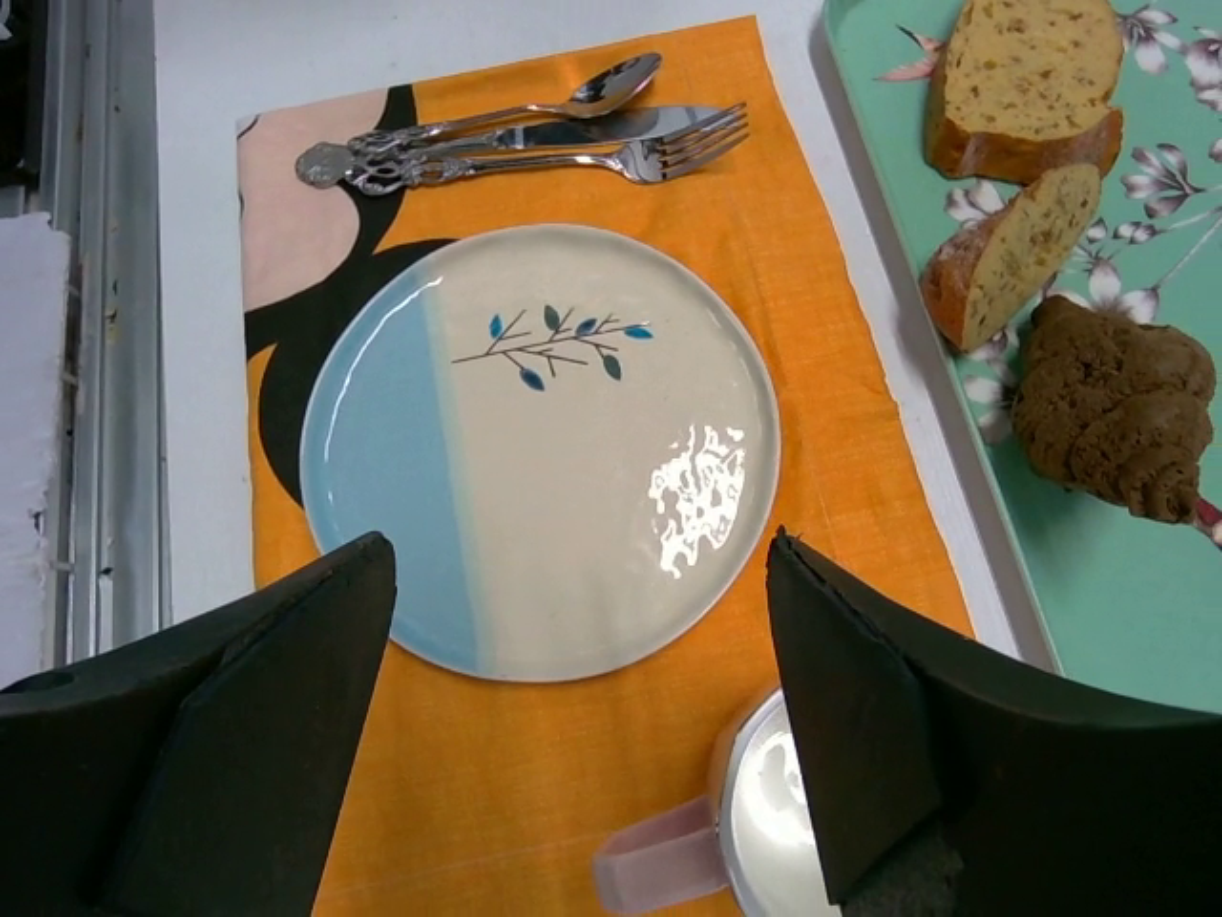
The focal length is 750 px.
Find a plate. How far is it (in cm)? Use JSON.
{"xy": [545, 411], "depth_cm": 33.5}
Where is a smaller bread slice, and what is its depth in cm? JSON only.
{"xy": [999, 258], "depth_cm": 30.1}
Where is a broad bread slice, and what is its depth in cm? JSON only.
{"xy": [1028, 67], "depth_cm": 35.7}
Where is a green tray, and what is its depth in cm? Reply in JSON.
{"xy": [1127, 591], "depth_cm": 30.8}
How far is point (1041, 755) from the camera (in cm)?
5.9
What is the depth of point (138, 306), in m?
0.375
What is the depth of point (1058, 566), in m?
0.312
